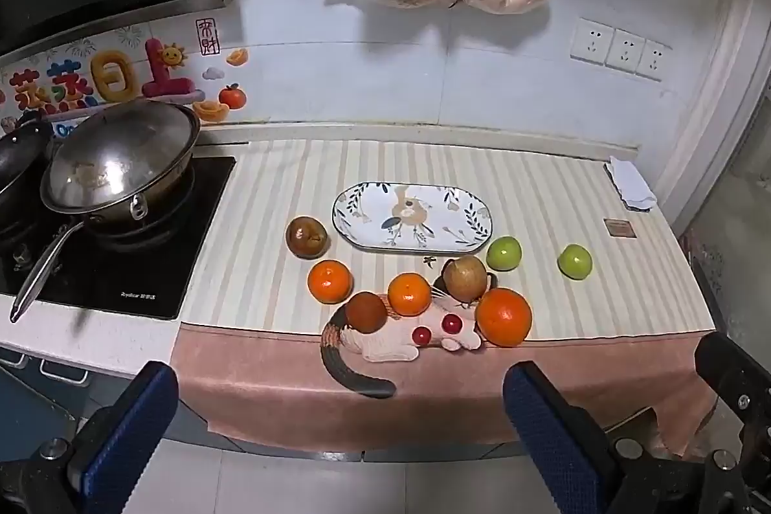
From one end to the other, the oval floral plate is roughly 28.2 centimeters.
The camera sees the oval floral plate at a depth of 70.0 centimeters.
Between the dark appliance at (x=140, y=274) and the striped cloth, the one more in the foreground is the dark appliance.
